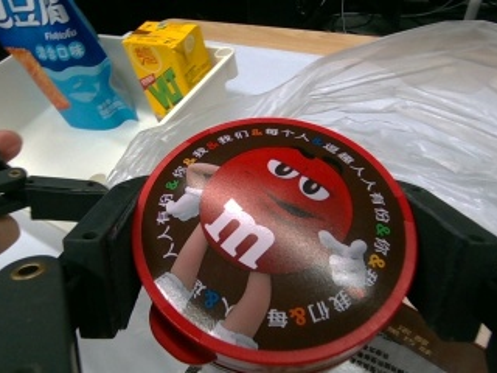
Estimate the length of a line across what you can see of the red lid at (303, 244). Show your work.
Actual size: about 6.6 cm
Edges: (134, 244), (415, 244)
Size in the image = 415 - 134 = 281 px
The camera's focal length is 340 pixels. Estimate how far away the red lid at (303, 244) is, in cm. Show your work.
Depth = focal length * actual size / size in the image = 340 * 6.6 / 281 = 8.0 cm
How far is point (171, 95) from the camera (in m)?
0.329
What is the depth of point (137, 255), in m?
0.078
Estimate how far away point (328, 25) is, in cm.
178.0
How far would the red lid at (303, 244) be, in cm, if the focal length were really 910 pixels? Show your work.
Depth = focal length * actual size / size in the image = 910 * 6.6 / 281 = 21.4 cm
